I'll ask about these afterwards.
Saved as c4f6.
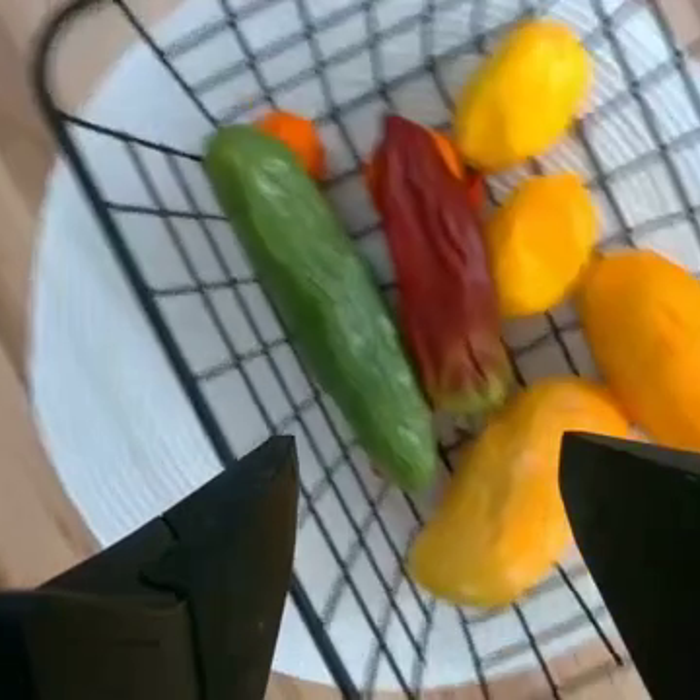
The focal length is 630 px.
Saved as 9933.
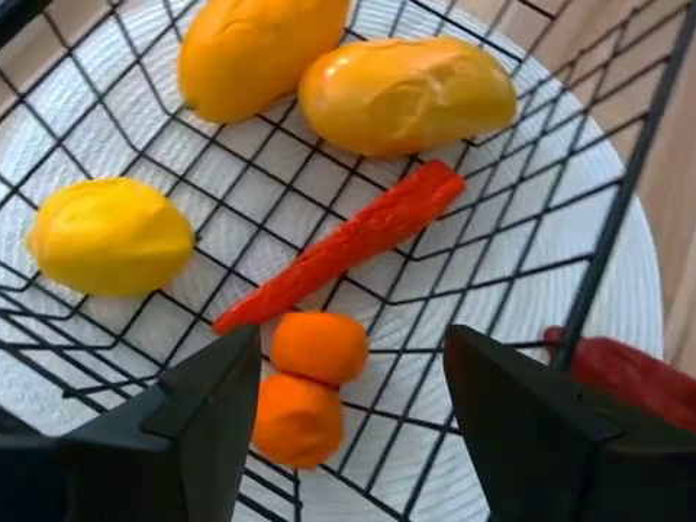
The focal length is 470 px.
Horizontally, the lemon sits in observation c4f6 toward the right.
